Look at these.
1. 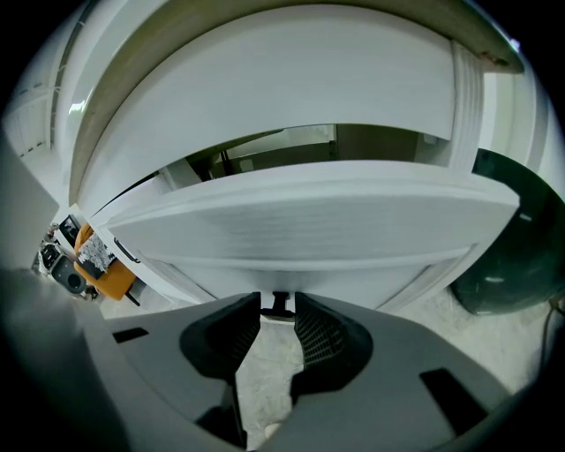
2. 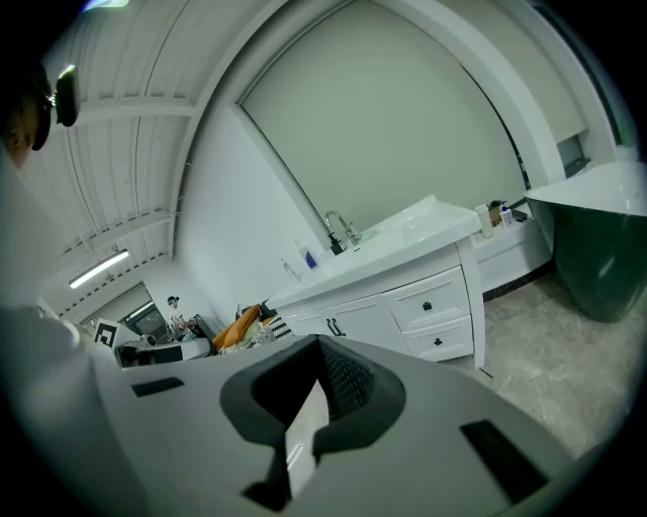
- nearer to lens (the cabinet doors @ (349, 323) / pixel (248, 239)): cabinet doors @ (349, 323)
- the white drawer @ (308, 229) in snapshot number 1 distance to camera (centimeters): 6.4
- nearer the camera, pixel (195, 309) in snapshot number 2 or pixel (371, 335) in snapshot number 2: pixel (371, 335) in snapshot number 2
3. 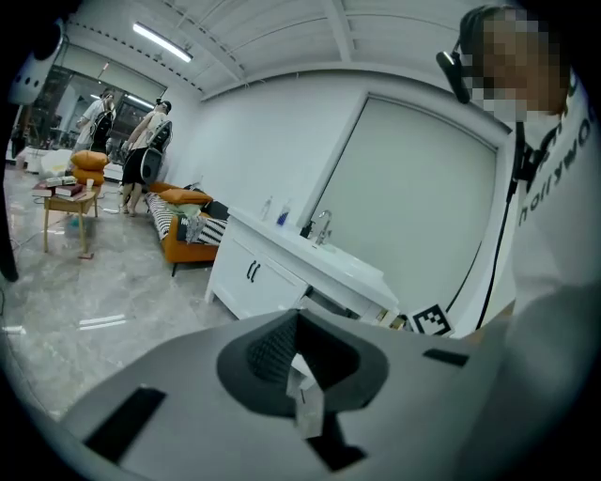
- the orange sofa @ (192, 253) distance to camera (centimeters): 106.8
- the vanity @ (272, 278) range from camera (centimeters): 73.1
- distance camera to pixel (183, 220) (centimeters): 90.3
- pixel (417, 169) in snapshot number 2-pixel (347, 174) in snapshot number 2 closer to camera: pixel (417, 169) in snapshot number 2
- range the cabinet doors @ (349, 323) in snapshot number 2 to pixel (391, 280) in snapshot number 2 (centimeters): 31.5
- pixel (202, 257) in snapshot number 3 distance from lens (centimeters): 118.6
